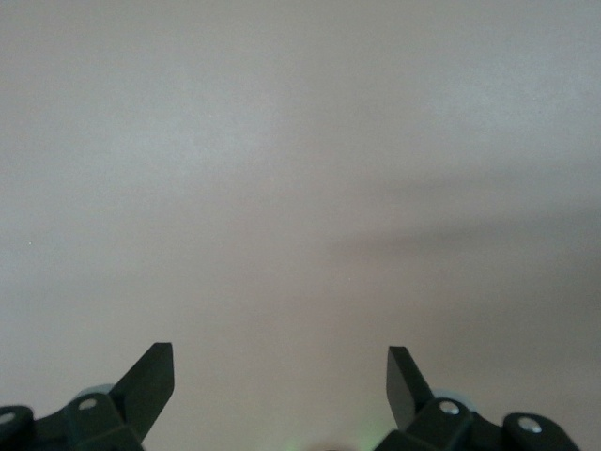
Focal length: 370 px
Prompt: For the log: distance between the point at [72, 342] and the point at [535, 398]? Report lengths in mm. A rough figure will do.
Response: approximately 839 millimeters

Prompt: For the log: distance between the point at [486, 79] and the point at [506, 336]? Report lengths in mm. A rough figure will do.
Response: approximately 430 millimeters

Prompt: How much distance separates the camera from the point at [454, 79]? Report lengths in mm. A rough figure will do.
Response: approximately 555 millimeters

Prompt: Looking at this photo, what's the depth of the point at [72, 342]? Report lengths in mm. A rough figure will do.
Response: approximately 649 millimeters

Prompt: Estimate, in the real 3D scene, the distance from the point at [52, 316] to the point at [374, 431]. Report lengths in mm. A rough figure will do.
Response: approximately 619 millimeters

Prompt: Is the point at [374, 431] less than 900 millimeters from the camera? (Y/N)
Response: Y

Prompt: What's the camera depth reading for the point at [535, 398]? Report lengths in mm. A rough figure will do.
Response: approximately 648 millimeters

